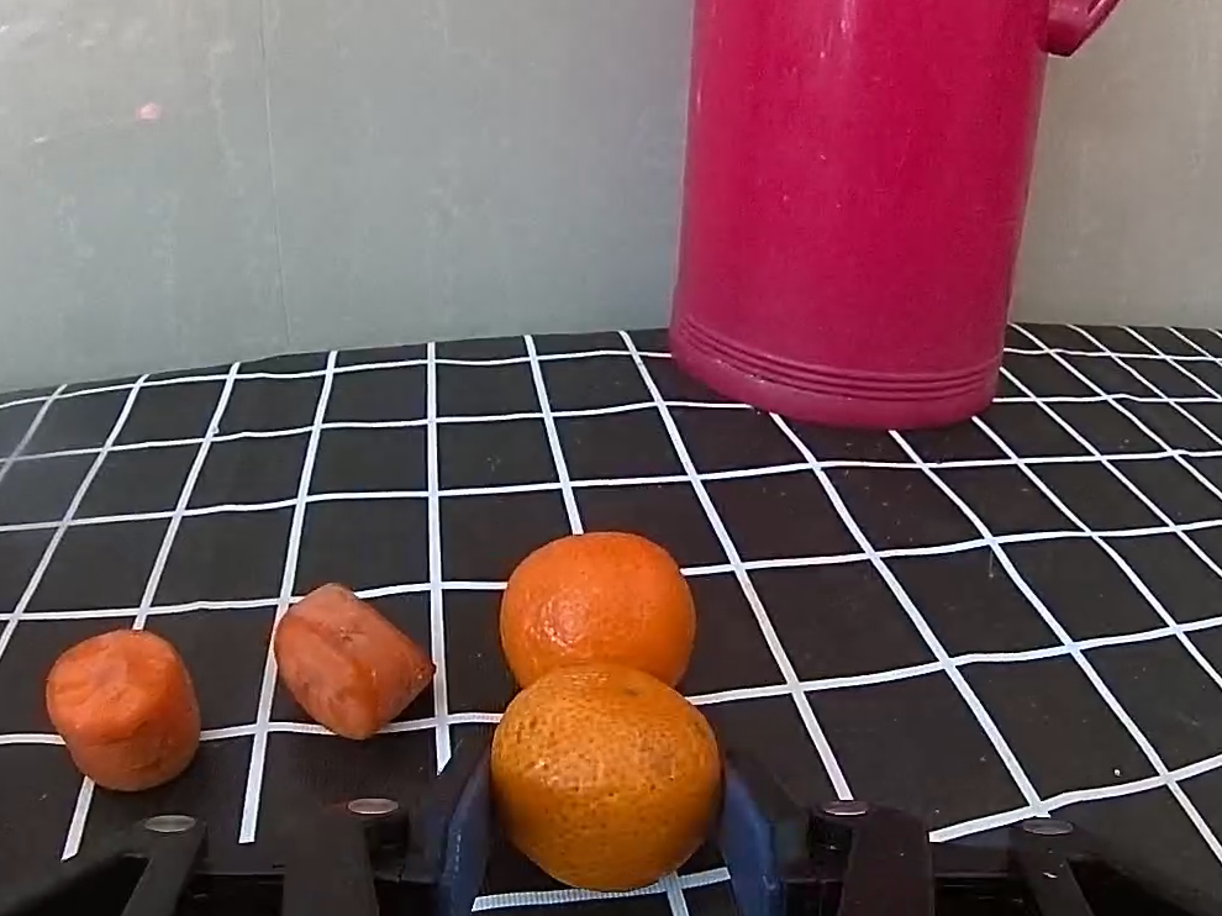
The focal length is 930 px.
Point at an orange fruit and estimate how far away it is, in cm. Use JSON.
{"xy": [605, 764], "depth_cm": 12.9}
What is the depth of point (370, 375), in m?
0.331
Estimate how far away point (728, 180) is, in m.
0.298
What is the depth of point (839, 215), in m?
0.281
